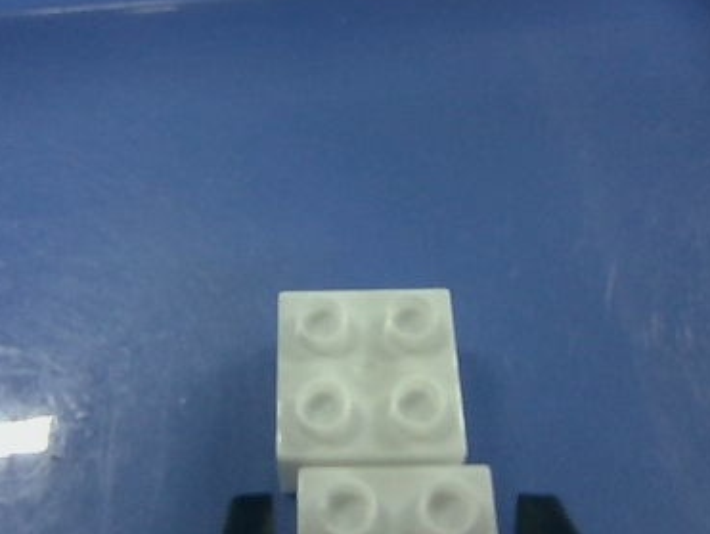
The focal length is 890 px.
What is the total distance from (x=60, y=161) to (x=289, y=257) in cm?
5.9

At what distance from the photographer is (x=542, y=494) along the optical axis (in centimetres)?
16.7

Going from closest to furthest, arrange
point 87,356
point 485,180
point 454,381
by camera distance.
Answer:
point 454,381
point 87,356
point 485,180

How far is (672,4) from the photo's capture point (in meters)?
0.233

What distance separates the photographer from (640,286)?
190 mm

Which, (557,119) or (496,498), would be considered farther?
(557,119)

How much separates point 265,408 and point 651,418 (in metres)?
0.075

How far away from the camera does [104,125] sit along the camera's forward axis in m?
0.208

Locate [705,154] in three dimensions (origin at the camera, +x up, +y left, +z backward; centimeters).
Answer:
(2.6, -8.1, -20.8)

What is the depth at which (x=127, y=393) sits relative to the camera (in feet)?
0.574

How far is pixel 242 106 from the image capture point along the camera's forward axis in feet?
0.696

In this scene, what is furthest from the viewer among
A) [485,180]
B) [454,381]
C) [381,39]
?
[381,39]

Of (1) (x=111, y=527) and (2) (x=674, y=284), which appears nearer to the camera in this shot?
(1) (x=111, y=527)

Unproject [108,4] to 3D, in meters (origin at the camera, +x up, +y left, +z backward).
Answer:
(0.068, 0.064, -0.226)

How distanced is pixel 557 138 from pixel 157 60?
99mm

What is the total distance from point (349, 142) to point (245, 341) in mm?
56

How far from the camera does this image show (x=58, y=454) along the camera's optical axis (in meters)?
0.168

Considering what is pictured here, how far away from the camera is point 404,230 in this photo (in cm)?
19.6

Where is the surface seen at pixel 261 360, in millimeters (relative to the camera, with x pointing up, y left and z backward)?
(-19, 19, -179)

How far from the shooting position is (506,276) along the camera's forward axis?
190 mm

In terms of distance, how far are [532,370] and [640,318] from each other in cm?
2.6

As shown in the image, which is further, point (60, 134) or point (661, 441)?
point (60, 134)

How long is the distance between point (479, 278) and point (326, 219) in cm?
3.6
